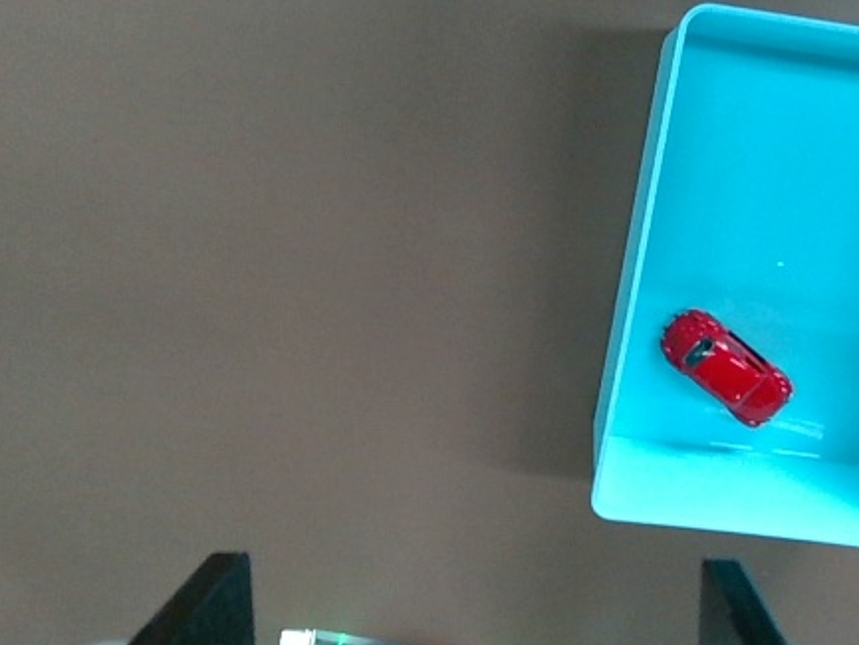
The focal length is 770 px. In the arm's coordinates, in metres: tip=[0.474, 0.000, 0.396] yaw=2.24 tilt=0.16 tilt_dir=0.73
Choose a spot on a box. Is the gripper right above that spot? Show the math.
Box: pixel (631, 284)
Where the gripper would land: (504, 255)
Offset right in the picture ≈ 0.069 m
Offset up in the picture ≈ -0.002 m
Picture right, in the arm's axes = (cos(yaw), sin(yaw)) = (cos(2.24), sin(2.24)) = (-0.620, 0.784)
Picture up, in the arm's axes = (-sin(yaw), cos(yaw)) = (-0.784, -0.620)
Move = offset right × picture right + offset up × picture up = 0.069 × (-0.620, 0.784) + (-0.002) × (-0.784, -0.620) = (-0.041, 0.055) m
Goal = tip + move = (0.474, 0.000) + (-0.041, 0.055) = (0.433, 0.055) m
Distance to move = √((-0.041)² + 0.055²) = 0.069 m
Lined up (within 0.02 m)? 0.069 ≥ 0.02, so no
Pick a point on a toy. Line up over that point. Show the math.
Toy: pixel (727, 368)
Where the gripper would land: (504, 255)
Offset right in the picture ≈ 0.129 m
Offset up in the picture ≈ -0.060 m
Picture right, in the arm's axes = (cos(yaw), sin(yaw)) = (cos(2.24), sin(2.24)) = (-0.620, 0.784)
Picture up, in the arm's axes = (-sin(yaw), cos(yaw)) = (-0.784, -0.620)
Move = offset right × picture right + offset up × picture up = 0.129 × (-0.620, 0.784) + (-0.060) × (-0.784, -0.620) = (-0.033, 0.138) m
Goal = tip + move = (0.474, 0.000) + (-0.033, 0.138) = (0.441, 0.138) m
Distance to move = √((-0.033)² + 0.138²) = 0.142 m
Lined up before the move (within 0.02 m)? 0.142 ≥ 0.02, so no
